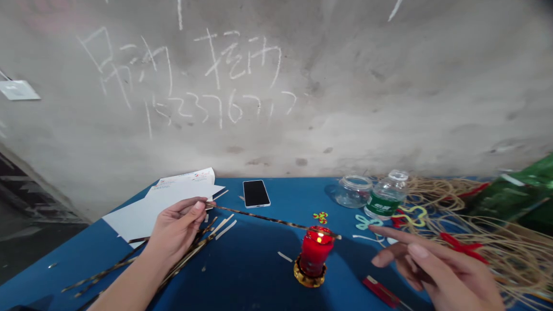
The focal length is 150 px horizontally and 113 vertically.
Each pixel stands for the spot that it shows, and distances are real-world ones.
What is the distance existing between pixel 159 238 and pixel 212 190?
0.940ft

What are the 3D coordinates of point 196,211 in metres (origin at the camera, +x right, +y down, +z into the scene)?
(-0.135, 0.125, 0.238)

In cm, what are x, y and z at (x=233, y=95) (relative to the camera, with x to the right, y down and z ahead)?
(-14.1, -25.7, 48.9)

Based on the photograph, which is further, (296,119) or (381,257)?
(296,119)

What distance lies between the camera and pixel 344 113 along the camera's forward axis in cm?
53.0

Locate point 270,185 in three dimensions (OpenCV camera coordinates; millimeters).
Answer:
(-25, 151, 559)

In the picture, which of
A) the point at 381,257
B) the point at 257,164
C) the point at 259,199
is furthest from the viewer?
the point at 257,164

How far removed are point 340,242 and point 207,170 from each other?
567mm

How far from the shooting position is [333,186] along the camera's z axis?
56.3 centimetres

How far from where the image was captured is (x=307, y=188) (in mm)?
544

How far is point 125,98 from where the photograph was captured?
479mm

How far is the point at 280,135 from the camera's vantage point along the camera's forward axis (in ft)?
1.867

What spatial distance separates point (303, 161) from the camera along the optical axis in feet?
2.078

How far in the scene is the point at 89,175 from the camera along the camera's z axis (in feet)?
2.077

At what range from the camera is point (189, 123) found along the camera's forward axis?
0.537 meters

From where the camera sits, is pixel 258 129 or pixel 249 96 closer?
pixel 249 96

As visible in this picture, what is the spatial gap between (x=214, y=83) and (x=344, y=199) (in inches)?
24.81

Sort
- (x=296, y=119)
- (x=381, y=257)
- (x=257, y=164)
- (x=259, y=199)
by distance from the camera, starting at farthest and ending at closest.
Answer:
(x=257, y=164) → (x=296, y=119) → (x=259, y=199) → (x=381, y=257)

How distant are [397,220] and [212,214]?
49.7cm

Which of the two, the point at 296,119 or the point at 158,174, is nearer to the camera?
the point at 296,119

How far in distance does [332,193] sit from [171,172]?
2.231ft

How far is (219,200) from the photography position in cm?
47.9

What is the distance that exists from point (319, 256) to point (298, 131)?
1.523ft
